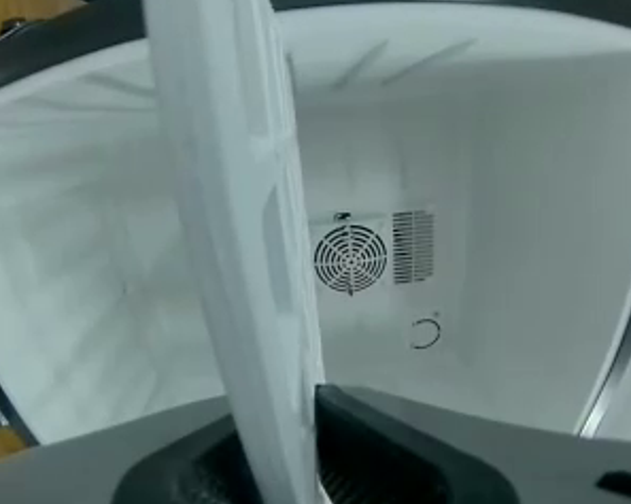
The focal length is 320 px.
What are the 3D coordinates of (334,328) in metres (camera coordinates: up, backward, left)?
(-0.098, -0.405, -0.025)

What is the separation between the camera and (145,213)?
327mm

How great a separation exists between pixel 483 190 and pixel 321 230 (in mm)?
186

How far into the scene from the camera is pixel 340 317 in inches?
15.74

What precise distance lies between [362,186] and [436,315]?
203 millimetres

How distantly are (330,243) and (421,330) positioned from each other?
180mm

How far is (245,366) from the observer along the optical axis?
61 millimetres

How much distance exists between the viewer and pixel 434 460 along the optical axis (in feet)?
0.208

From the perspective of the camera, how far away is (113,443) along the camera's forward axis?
65mm

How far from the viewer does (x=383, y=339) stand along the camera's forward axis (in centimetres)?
41.8

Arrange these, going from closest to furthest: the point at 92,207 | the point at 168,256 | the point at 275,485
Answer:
the point at 275,485 → the point at 92,207 → the point at 168,256

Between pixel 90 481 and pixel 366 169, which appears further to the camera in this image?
pixel 366 169

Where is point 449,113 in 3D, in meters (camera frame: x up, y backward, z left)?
(0.144, -0.306, -0.141)

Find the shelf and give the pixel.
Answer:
(226, 122)

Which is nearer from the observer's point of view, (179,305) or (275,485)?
(275,485)

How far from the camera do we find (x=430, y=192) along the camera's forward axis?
350 mm

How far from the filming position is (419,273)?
38.5 centimetres

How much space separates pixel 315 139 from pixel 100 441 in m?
0.312
